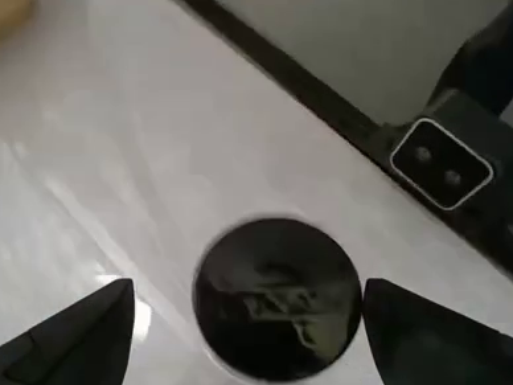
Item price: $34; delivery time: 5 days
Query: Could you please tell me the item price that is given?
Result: The item price given is $34.
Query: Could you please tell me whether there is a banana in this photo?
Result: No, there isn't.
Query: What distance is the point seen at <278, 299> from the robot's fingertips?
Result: 7mm.
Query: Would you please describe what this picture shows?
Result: A shiny black round object sits on a pale, glossy surface between two dark gripper fingers, with a dark-edged grey area and a black fitting with a light outline at the upper right.
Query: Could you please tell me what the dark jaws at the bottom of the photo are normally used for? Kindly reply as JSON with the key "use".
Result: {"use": "gripping and holding objects"}
